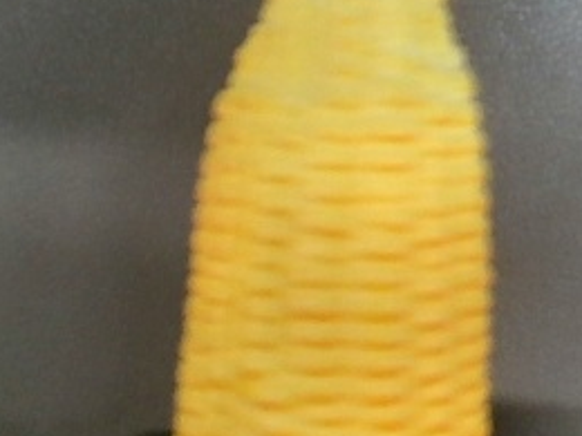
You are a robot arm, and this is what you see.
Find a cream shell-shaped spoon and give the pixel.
I don't see any cream shell-shaped spoon in this image.
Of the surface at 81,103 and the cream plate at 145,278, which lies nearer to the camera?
I can't answer that: there isn't a cream plate in the photo.
